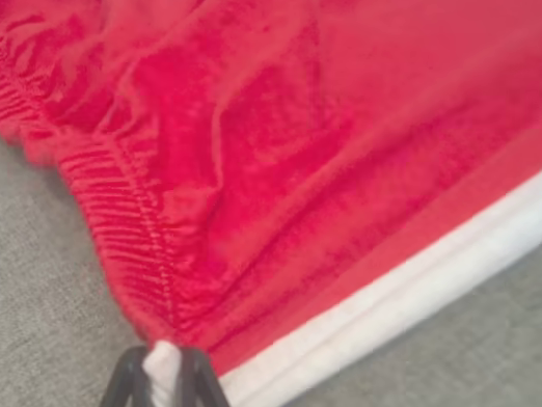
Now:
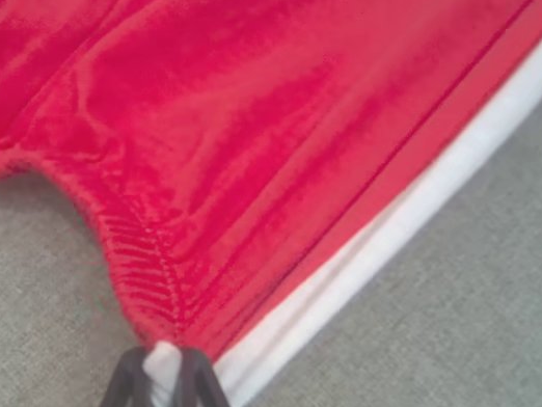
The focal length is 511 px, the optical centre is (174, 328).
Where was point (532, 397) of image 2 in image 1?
out of view
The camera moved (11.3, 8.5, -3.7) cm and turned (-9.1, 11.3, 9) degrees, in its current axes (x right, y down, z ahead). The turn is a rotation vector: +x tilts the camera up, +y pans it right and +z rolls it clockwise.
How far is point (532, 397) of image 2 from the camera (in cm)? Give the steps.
In image 1: out of view, so can't triangulate
Depth ≈ 14.6 cm
